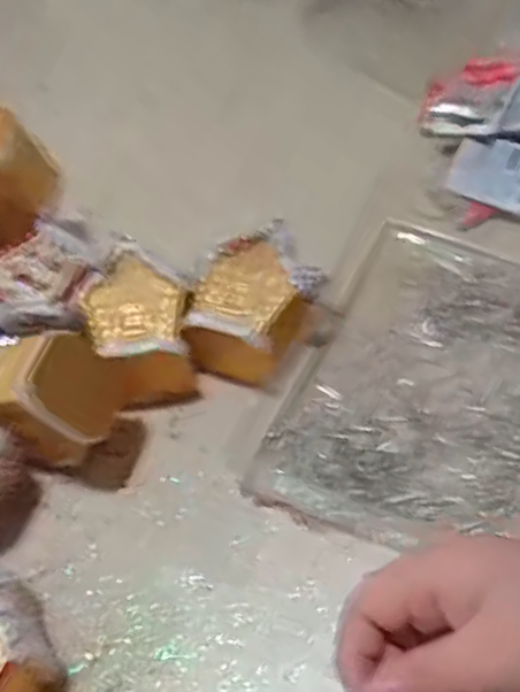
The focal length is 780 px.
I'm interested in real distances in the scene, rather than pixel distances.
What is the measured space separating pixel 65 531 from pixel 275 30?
1.274 ft

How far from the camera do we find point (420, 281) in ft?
1.582

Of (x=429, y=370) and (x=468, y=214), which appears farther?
(x=468, y=214)

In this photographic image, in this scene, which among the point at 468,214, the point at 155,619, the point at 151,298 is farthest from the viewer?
the point at 468,214

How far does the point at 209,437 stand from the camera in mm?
435

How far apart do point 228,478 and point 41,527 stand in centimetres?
10.2

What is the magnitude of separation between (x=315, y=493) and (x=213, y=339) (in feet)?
0.321

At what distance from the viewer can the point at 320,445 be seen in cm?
42.0

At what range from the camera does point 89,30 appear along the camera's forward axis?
0.637 metres

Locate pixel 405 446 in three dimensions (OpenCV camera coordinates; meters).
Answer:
(0.079, 0.056, 0.414)

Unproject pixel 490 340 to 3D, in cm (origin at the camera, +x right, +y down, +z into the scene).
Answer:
(13.5, 0.0, 45.2)

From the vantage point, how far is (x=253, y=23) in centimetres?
61.1

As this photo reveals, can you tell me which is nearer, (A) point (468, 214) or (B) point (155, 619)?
(B) point (155, 619)

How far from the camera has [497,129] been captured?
1.677 ft

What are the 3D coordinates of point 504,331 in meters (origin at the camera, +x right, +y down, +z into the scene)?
(0.143, -0.006, 0.453)

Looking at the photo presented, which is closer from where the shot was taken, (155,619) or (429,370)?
(155,619)

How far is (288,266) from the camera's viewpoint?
445 mm

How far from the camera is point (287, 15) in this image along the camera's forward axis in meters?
0.617

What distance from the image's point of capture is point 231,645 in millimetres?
362

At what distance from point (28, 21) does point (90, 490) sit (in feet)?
1.295

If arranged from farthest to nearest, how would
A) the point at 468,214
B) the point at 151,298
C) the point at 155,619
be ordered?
the point at 468,214 > the point at 151,298 > the point at 155,619

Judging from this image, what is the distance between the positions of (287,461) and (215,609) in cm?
8.9

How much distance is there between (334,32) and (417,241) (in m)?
0.189
